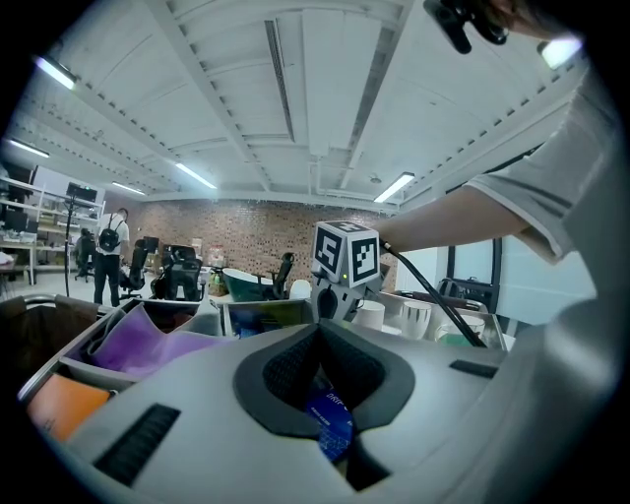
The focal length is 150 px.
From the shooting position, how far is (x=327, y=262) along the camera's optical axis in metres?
0.202

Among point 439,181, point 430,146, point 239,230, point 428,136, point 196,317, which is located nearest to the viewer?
point 196,317

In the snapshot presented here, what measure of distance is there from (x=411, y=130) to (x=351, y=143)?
0.866 meters

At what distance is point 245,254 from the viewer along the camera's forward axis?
3378 millimetres

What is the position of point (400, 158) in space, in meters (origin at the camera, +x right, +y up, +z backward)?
(1.404, 1.524, -2.065)

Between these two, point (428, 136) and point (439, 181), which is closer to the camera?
point (428, 136)

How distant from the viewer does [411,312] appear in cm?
32.5

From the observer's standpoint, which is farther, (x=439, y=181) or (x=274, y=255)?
(x=274, y=255)

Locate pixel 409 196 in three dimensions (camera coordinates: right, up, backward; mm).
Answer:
(2170, 1253, -3039)

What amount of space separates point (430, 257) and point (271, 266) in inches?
132.35

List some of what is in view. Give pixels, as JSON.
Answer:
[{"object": "purple cloth", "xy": [157, 345]}, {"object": "black cable", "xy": [433, 300]}]

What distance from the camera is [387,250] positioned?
0.214 meters

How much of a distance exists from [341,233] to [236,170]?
141.72 inches

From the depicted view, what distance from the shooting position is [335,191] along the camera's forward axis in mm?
3127

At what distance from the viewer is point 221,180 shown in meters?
3.187

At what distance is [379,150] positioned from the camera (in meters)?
1.966

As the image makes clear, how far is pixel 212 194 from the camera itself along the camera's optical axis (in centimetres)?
324.6

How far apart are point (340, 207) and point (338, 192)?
19.96 inches
